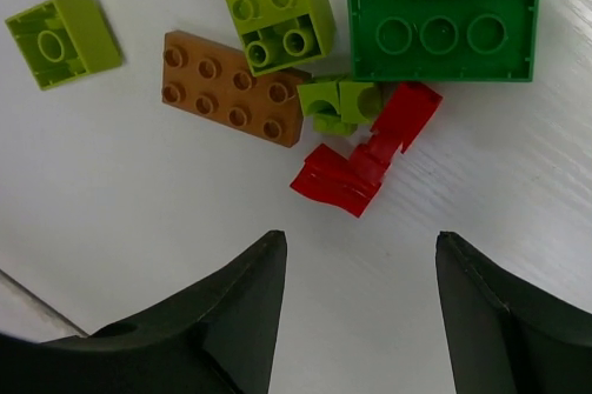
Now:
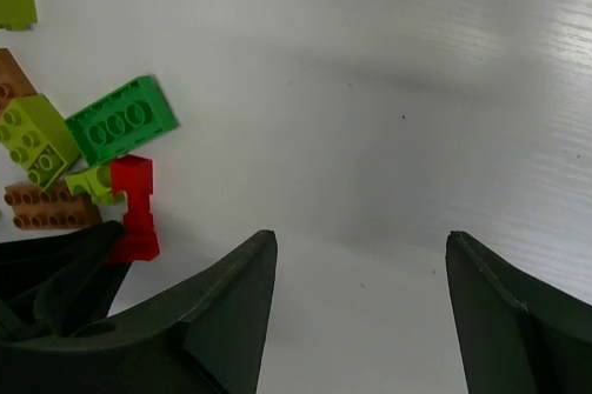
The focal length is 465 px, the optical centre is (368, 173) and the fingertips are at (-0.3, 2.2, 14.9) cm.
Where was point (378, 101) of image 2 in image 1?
out of view
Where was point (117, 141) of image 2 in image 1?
[425, 59]
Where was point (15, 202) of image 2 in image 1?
[181, 64]
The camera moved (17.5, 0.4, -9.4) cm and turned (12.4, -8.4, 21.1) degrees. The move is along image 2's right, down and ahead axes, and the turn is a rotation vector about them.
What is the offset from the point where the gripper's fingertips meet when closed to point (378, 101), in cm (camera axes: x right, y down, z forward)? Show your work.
Same point in image 1: out of view, so can't triangulate
Estimated depth ≈ 21.9 cm
Right of the camera = (x - centre x) × depth / focal length = (378 - 368) × 21.9 / 465 = 0.5 cm
Down from the camera = (y - centre y) × depth / focal length = (101 - 173) × 21.9 / 465 = -3.4 cm
Offset = (right, down, depth) - fingertips = (0.5, -3.4, 21.9) - (-0.3, 2.2, 14.9) = (0.8, -5.6, 7.0) cm
Would closing now pinch that exact spot? no
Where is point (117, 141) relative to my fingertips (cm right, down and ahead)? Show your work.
Same point in image 1: (425, 59)
Lens distortion: small
With the camera's turn undone = (425, 59) rotated by (-12.4, 8.4, -21.1) degrees = (465, 133)
Disparity in x = 465 - 117 = 348 px
Pixels from centre = 465 - 368 = 97 px
Depth = (focal length × move right - pixels from centre × move ahead) / disparity = (465 × 17.5 - 97 × (-9.4)) / 348 = (8137.5 - (-911.8)) / 348 = 9049.3 / 348 = 26.0 cm
Right of the camera ≈ -14.2 cm
Down from the camera ≈ -1.8 cm
Offset = (right, down, depth) - fingertips = (-14.2, -1.8, 26.0) - (-0.3, 2.2, 14.9) = (-13.9, -4.0, 11.1) cm
Would closing now pinch that exact spot? no
